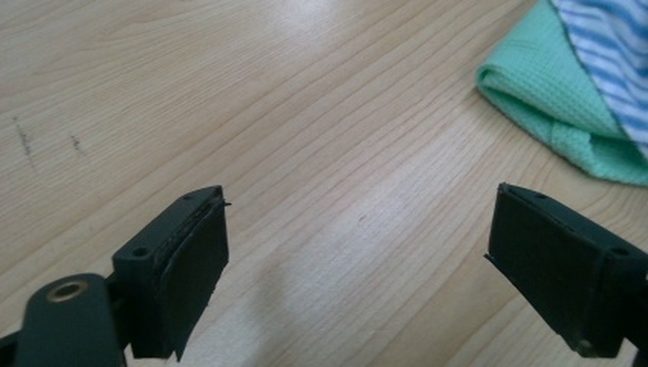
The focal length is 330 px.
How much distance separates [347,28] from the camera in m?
0.193

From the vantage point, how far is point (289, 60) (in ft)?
0.601

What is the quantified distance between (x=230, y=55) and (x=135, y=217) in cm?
10.1

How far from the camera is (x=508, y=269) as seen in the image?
0.090m

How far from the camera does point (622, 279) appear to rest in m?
0.061

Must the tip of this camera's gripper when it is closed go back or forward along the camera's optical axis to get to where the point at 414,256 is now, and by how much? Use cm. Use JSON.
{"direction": "forward", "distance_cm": 2.0}

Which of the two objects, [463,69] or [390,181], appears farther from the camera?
[463,69]

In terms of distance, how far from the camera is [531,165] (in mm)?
148

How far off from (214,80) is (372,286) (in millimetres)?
134

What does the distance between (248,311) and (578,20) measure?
0.197 metres

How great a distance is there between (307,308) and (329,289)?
1.1 cm

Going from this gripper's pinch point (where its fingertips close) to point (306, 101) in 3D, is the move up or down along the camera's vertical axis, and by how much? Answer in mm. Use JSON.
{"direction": "up", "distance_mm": 49}

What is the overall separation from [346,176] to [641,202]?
0.124 meters

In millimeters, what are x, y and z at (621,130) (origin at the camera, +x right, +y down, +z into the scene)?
(122, -22, 135)

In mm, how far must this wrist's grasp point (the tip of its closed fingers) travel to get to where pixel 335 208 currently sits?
31

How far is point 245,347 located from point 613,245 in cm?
11.4

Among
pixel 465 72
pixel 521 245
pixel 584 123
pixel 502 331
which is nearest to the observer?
pixel 521 245

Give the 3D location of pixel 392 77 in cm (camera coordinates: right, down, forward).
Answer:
(3.6, -5.6, 17.5)

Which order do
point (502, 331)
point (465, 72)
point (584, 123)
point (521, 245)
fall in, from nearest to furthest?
point (521, 245) → point (502, 331) → point (584, 123) → point (465, 72)

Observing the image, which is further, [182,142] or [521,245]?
[182,142]

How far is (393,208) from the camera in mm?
142

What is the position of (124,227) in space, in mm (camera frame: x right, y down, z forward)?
(-87, 19, 144)

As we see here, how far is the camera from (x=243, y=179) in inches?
5.97

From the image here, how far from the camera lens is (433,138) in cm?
15.7

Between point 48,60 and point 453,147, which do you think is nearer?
point 453,147

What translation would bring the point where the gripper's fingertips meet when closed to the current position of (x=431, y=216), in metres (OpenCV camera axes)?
(0.036, 0.006, 0.027)

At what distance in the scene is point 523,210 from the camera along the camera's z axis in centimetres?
8.3
